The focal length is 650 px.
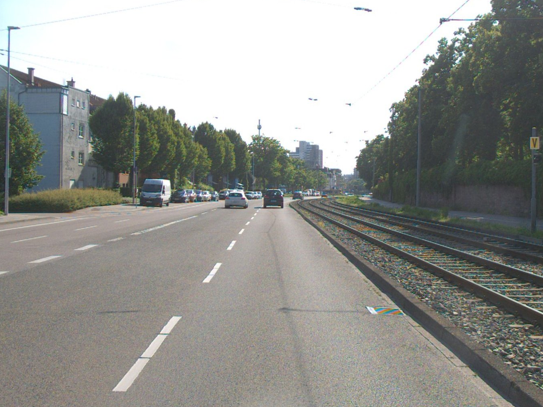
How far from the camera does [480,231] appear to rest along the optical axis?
26.4 meters

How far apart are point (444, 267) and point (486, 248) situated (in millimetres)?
5585

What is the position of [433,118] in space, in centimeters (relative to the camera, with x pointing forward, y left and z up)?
(6178, -1555, 773)

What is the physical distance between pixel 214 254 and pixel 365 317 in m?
8.04

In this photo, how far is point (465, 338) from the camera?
6476 mm

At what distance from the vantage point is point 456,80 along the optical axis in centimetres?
5258

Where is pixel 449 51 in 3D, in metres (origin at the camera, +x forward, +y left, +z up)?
(64.81, -17.96, 14.67)

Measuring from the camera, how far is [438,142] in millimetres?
54286

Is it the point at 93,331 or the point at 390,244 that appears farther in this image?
the point at 390,244

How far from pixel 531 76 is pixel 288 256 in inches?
1225

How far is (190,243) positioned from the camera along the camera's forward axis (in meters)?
18.6

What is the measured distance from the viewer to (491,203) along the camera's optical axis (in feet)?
135

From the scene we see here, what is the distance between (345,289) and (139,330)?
14.0 feet

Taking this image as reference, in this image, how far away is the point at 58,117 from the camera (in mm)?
65621

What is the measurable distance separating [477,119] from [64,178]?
4058cm

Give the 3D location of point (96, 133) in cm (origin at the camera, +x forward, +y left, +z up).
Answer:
(6391, 1706, 650)

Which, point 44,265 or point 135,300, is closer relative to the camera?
point 135,300

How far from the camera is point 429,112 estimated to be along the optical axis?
204 ft

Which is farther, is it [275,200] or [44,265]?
[275,200]

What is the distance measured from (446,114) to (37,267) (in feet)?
154

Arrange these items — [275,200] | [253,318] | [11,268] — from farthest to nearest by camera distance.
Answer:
1. [275,200]
2. [11,268]
3. [253,318]

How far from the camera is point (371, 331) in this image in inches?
287

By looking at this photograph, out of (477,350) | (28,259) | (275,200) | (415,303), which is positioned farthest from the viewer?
(275,200)
